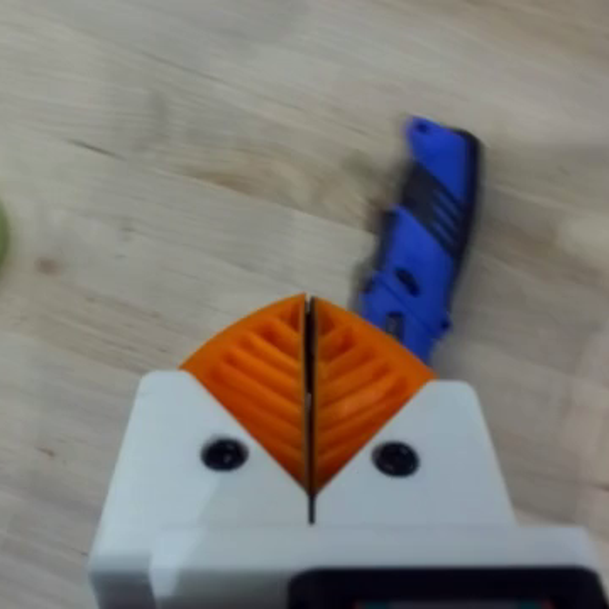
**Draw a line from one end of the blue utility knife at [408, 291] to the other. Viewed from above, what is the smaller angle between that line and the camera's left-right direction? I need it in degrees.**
75°

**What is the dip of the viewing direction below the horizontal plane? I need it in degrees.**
80°

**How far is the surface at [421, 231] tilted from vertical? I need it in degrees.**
82°

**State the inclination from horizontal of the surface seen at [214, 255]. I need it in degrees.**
0°

